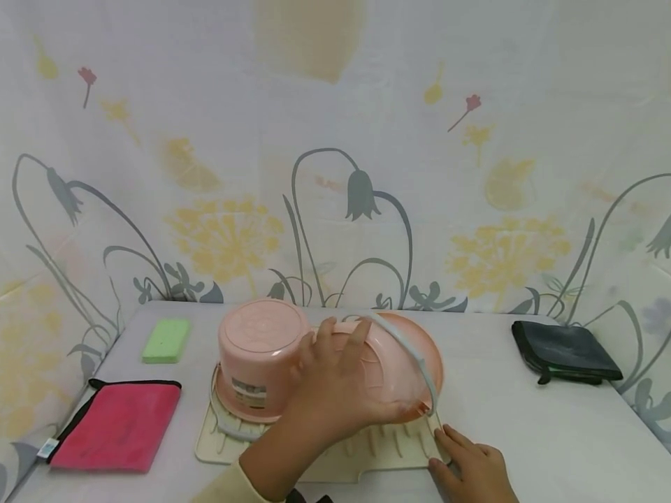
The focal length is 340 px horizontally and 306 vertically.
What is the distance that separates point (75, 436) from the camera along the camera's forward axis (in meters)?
0.48

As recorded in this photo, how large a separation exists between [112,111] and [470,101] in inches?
22.18

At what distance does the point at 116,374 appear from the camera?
0.61m

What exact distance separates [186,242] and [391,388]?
1.615 ft

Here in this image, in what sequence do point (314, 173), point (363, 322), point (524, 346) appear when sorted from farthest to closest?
point (524, 346), point (314, 173), point (363, 322)

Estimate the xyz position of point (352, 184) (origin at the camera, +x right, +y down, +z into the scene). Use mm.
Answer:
(29, -133, 613)

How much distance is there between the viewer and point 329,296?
79.8 centimetres

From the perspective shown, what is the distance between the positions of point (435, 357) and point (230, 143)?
0.51 m

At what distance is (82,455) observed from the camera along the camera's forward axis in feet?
1.51

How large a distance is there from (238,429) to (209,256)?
366 mm

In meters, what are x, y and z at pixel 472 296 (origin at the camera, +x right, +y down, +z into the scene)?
(0.316, 0.115, 0.811)

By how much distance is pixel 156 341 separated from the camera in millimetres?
657

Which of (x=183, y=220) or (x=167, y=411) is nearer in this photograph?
(x=167, y=411)

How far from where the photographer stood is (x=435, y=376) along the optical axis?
0.53m

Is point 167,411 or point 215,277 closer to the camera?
point 167,411

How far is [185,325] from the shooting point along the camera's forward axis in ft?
2.30

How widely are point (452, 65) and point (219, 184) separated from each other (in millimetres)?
424

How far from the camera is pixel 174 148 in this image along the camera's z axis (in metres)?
0.55

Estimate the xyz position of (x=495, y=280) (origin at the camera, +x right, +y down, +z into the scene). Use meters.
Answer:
(0.353, 0.072, 0.781)

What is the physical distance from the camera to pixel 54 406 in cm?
48.4

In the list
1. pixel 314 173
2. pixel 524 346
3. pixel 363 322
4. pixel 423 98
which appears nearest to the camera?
pixel 363 322

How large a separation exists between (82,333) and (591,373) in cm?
91.8

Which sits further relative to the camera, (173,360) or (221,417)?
(173,360)
